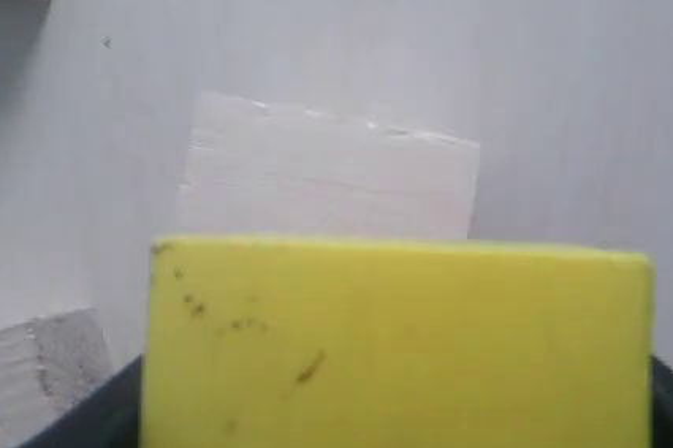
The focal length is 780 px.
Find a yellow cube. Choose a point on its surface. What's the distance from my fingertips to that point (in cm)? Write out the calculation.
Where the fingertips would meet: pixel (411, 399), depth ≈ 12.0 cm
Yellow cube: pixel (388, 425), depth ≈ 8.0 cm
Ahead = object depth − fingertip depth = 8.0 − 12.0 = -4.0 cm
Right of the fingertips ≈ -0.3 cm
Down from the fingertips ≈ -0.8 cm
Straight-line distance = √(ahead² + right² + down²) = √((-4.0)² + (-0.3)² + (-0.8)²) = 4.1 cm
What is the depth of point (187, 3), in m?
0.298
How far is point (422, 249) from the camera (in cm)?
8.4
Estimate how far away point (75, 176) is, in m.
0.292
